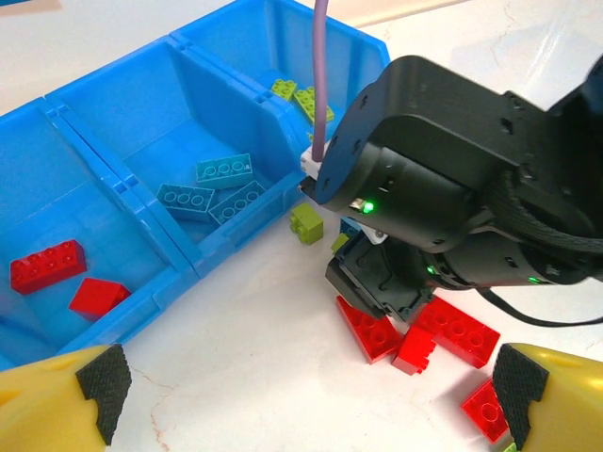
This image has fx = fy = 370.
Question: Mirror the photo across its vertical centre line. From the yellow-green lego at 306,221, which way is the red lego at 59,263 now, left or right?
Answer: right

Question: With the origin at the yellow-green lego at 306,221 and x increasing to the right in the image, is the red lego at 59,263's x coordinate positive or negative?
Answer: negative

